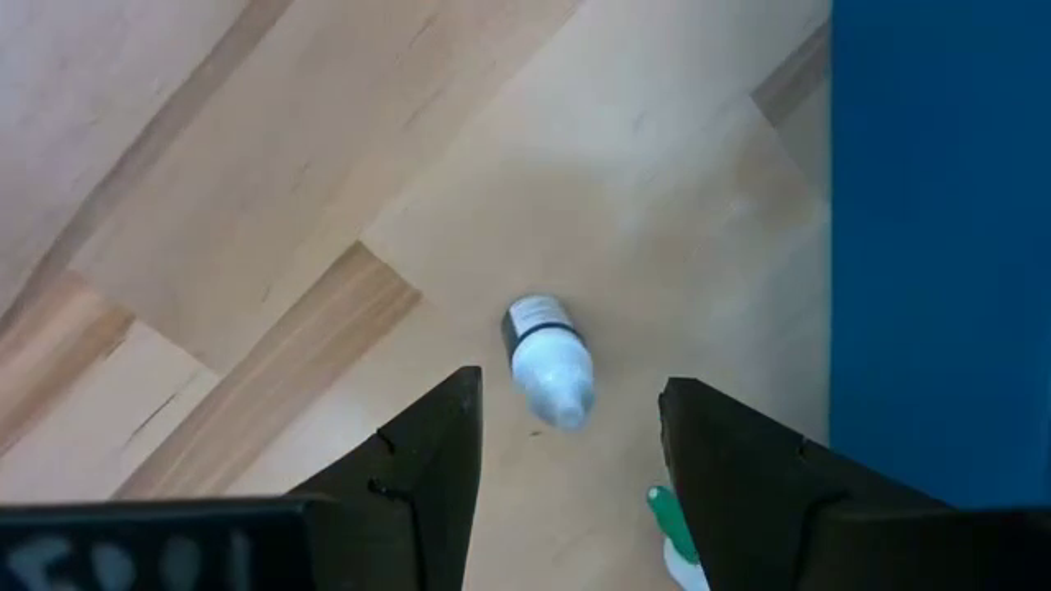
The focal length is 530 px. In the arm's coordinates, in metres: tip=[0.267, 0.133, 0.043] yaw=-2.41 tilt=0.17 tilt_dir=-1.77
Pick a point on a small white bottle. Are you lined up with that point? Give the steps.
Small white bottle: pixel (547, 357)
Going straight down, the gripper lands at: (569, 376)
Error right in the picture ~ -0.004 m
Error up in the picture ~ 0.002 m
Picture right, in the arm's axes = (cos(yaw), sin(yaw)) = (cos(-2.41), sin(-2.41)) = (-0.744, -0.668)
Picture up, in the arm's axes = (-sin(yaw), cos(yaw)) = (0.668, -0.744)
Move = error right * picture right + error up * picture up = -0.004 * (-0.744, -0.668) + 0.002 * (0.668, -0.744) = (0.004, 0.001) m
Goal = tip + move = (0.267, 0.133) + (0.004, 0.001) = (0.271, 0.134) m
Distance to move = sqrt(0.004**2 + 0.001**2) = 0.004 m
Lined up (within 0.02 m)? 0.004 < 0.02, so yes
